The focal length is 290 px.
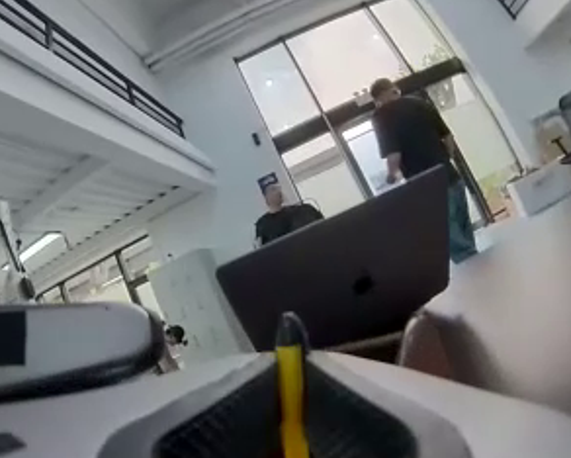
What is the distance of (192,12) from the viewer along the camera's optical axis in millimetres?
3978

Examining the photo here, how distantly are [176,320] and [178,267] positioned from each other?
2.231ft

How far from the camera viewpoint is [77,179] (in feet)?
7.805

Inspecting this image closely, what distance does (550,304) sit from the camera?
1.009 feet

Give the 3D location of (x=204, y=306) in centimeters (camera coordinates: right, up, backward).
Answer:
(-100.6, -96.7, -359.4)

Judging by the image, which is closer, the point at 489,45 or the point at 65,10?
the point at 65,10

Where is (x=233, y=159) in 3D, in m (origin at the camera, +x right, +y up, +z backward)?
(-0.736, 0.973, -4.059)

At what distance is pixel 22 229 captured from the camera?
103.63 inches

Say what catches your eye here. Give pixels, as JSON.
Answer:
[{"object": "utility knife", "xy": [290, 455]}, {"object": "dark lid", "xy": [341, 271]}]

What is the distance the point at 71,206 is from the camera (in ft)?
10.005

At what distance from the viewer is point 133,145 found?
7.581ft

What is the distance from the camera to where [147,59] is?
378.6 cm

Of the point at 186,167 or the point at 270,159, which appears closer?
the point at 186,167

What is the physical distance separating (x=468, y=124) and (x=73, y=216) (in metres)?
5.647

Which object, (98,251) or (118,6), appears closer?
(118,6)

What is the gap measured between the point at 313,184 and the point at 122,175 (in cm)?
244.7

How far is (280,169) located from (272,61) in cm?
181.2

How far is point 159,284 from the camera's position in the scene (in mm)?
3697
